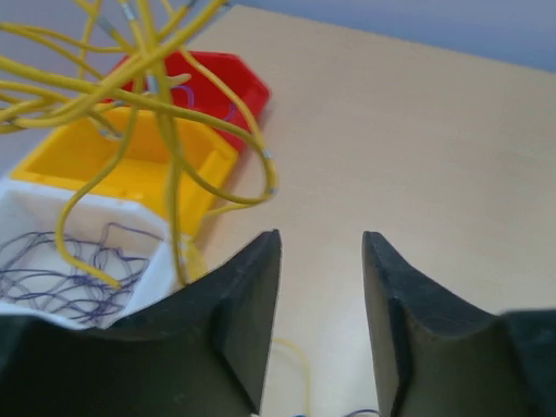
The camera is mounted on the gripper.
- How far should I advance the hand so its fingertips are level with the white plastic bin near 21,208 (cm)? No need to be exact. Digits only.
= 16
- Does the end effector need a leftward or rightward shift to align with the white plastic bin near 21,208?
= left
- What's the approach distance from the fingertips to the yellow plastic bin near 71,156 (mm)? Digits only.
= 240
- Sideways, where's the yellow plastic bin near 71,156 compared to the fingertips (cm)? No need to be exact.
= left 28
